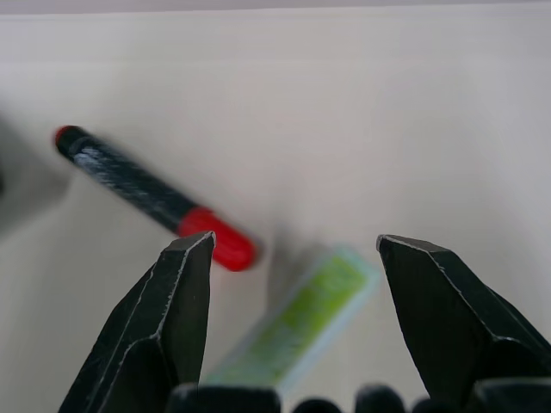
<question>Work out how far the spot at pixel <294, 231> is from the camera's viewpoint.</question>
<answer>0.16 meters</answer>
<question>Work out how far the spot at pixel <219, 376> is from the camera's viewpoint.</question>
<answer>0.13 meters</answer>
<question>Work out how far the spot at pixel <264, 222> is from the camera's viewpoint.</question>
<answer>0.17 meters</answer>
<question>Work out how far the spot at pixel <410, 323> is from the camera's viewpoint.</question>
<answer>0.08 meters</answer>
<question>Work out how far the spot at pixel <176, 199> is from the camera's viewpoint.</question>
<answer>0.16 meters</answer>
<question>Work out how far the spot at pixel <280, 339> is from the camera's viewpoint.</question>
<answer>0.13 meters</answer>
